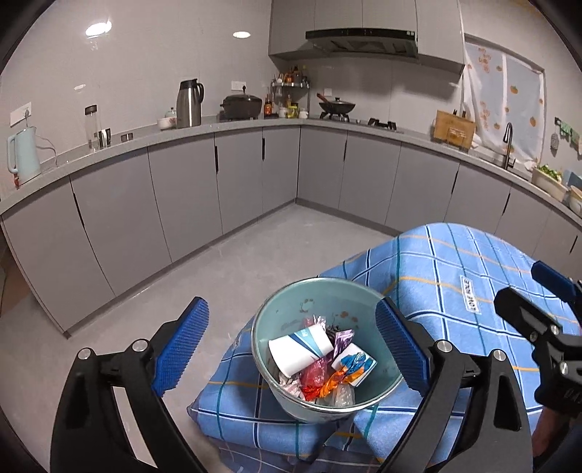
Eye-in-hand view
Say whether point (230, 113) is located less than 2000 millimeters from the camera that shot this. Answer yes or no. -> yes
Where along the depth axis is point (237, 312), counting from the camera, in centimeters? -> 102.1 centimeters
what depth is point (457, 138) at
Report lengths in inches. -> 52.7 inches
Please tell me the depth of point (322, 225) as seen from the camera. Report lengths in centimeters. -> 176.3 centimeters
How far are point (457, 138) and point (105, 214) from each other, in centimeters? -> 237.7 centimeters
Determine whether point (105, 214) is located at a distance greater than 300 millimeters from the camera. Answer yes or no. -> yes
